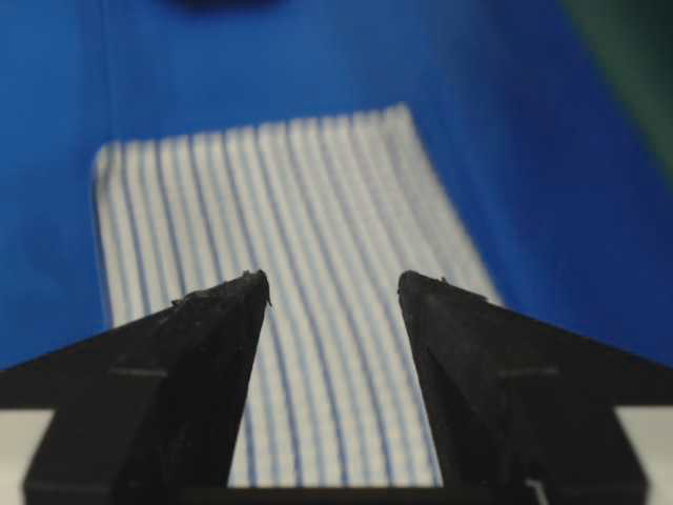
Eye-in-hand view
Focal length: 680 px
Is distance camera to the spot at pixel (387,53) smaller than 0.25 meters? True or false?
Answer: false
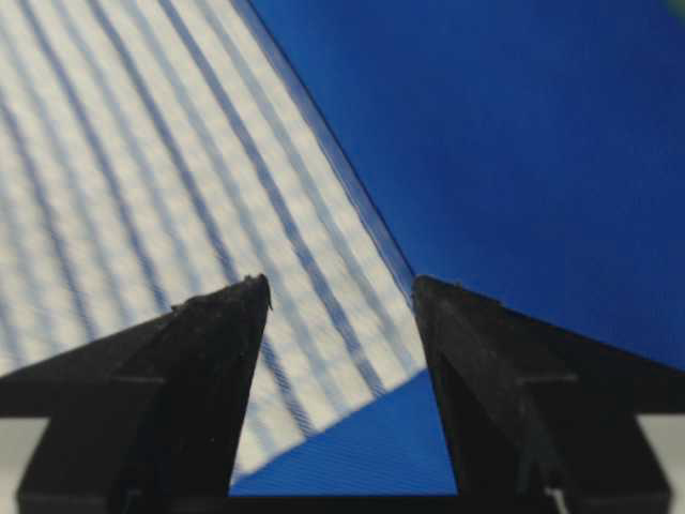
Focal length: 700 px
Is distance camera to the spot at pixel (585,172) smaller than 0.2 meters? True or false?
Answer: false
